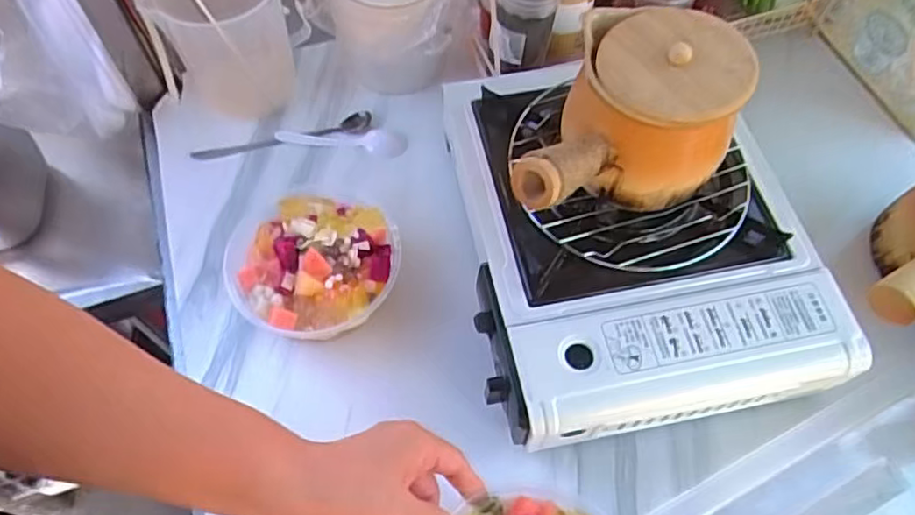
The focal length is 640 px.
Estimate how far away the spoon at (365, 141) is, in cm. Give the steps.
Opposite edges: (276, 139), (406, 139)
Physical size across the line of sight ~ 13.5 cm
Size in pixels = 406 - 276 = 130 px
Depth = focal length * physical size / size in pixels = 640 * 13.5 / 130 = 66.5 cm
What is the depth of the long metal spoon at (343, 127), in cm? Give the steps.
Opposite edges: (196, 160), (372, 117)
Physical size across the line of sight ~ 18.8 cm
Size in pixels = sqrt((372 - 196)**2 + (160 - 117)**2) = 181 px
Depth = focal length * physical size / size in pixels = 640 * 18.8 / 181 = 66.5 cm
